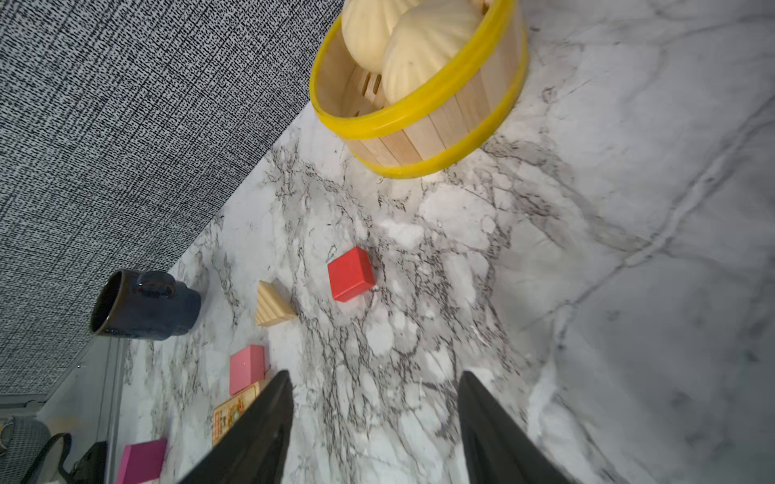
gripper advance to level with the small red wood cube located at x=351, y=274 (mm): 106
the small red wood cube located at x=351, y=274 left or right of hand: left
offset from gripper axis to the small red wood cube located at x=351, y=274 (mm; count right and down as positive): [-17, 30]
